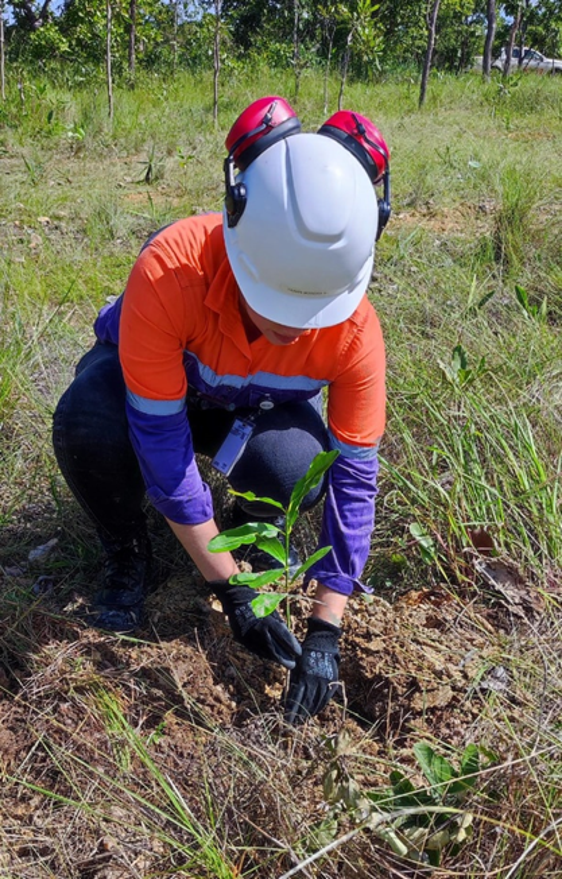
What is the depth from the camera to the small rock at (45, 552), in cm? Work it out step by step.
Opposite edges: (27, 560), (58, 540)
Actual size across the line of sight: about 9.1 cm
Size in the image = sqrt((58 - 27)^2 + (560 - 540)^2) = 37 px
Focal length: about 750 px
Distance = focal length * actual size / size in the image = 750 * 9.1 / 37 = 184.5 cm
